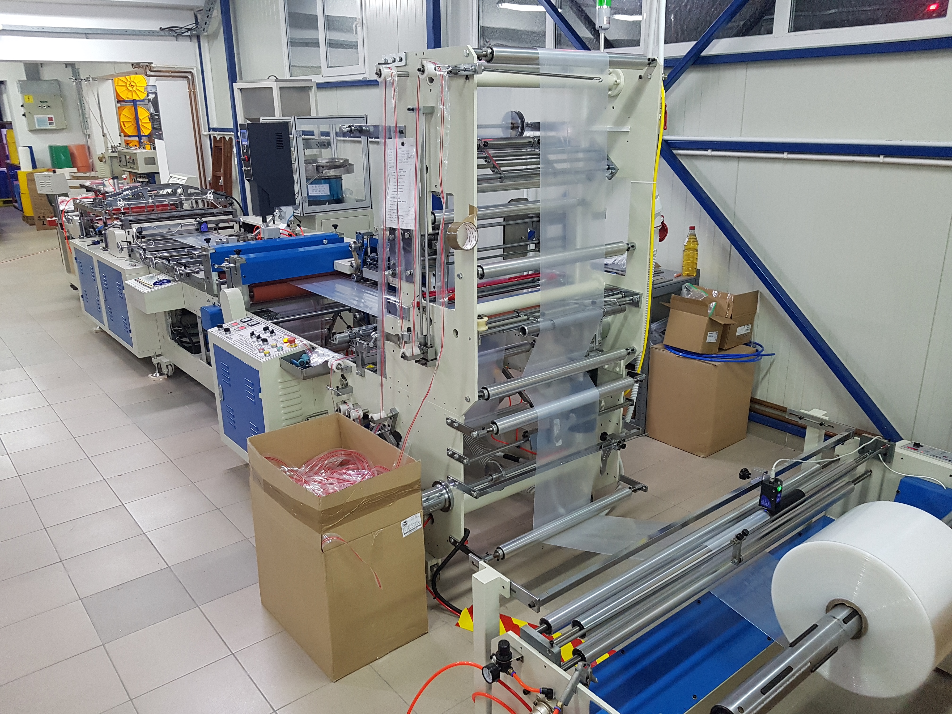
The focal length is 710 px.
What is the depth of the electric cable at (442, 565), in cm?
268.2
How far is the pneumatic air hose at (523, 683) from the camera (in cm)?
166.0
